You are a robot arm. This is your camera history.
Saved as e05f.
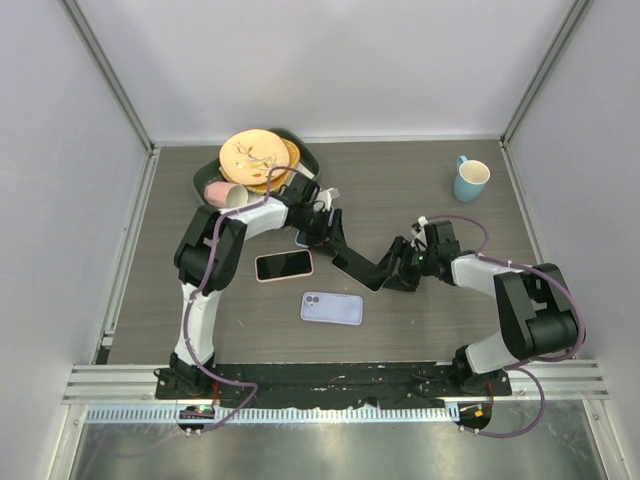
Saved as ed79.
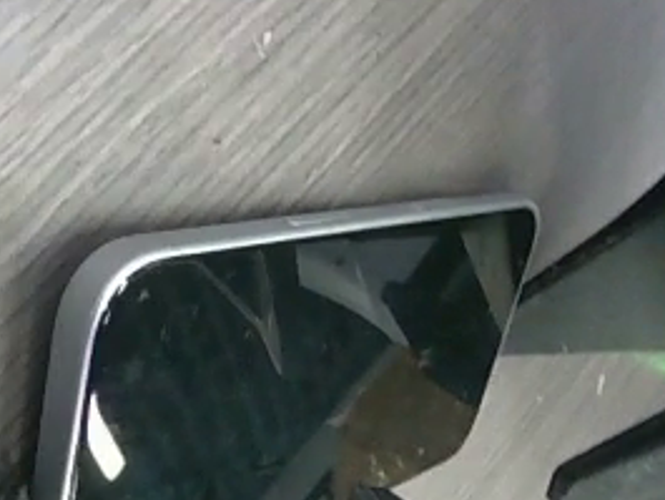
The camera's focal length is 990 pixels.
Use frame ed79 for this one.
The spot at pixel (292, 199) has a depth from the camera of 7.0 in.
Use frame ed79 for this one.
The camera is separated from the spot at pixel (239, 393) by 6.6 in.
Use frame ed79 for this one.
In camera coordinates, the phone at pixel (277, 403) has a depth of 7.0 in.
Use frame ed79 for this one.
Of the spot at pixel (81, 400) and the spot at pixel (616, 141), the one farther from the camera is the spot at pixel (616, 141).
